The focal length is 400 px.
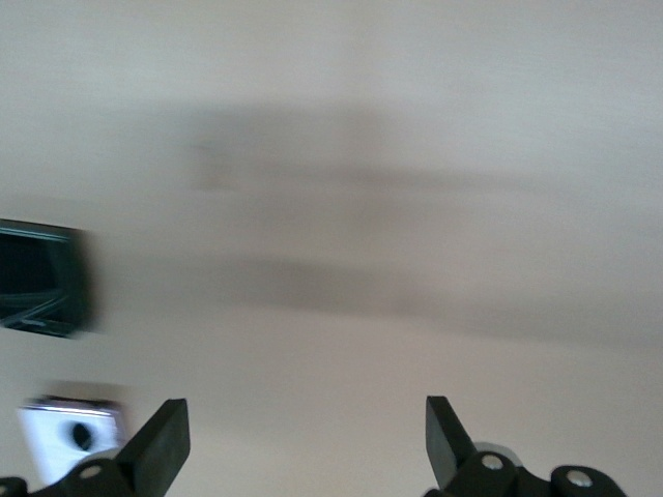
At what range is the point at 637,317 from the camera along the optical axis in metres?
0.242

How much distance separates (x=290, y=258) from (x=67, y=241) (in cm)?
16.2

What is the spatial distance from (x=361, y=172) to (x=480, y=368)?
154mm

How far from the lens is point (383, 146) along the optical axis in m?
0.232

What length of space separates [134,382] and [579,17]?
1.256 ft

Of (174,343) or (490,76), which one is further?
(174,343)

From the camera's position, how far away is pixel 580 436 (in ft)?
0.904

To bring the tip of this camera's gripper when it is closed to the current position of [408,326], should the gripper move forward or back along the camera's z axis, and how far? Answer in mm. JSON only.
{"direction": "forward", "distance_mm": 104}

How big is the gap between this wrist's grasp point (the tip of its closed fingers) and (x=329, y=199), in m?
0.127

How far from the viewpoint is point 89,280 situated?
0.298 meters

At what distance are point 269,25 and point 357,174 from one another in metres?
0.095

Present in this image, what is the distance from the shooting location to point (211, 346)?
299 millimetres

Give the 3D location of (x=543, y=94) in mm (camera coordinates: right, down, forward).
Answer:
(110, -84, 210)

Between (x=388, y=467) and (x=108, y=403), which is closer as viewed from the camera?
(x=388, y=467)

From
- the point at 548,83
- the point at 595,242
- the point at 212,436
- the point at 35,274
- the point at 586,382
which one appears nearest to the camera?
the point at 548,83

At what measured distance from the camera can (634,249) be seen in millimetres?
229

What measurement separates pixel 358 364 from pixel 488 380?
3.50 inches

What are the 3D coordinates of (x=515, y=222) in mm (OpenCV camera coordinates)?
(106, -18, 235)

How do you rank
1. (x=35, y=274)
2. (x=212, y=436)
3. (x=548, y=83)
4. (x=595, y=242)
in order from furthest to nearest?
1. (x=212, y=436)
2. (x=35, y=274)
3. (x=595, y=242)
4. (x=548, y=83)

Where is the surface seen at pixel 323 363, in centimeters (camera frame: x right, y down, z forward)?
(-0.8, 8.0, 28.9)

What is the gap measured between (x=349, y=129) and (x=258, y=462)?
0.274 metres

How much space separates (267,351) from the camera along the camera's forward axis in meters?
0.293

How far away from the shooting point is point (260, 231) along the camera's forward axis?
263 millimetres

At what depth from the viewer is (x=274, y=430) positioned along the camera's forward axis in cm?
31.6

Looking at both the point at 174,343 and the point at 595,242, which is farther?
the point at 174,343

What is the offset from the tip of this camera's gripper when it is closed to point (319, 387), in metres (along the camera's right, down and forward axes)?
(-0.001, 0.037, 0.132)

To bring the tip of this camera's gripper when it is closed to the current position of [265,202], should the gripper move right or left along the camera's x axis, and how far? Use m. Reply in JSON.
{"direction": "left", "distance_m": 0.034}
